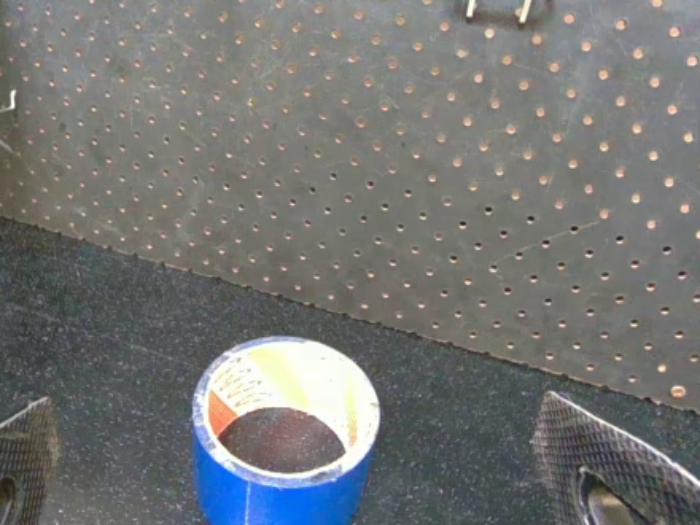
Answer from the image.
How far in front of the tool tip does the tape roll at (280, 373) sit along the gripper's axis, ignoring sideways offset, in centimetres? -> 15 cm.
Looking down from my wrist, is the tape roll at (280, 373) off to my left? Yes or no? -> yes
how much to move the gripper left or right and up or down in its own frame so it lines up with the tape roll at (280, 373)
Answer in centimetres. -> 1 cm to the left, 13 cm down.
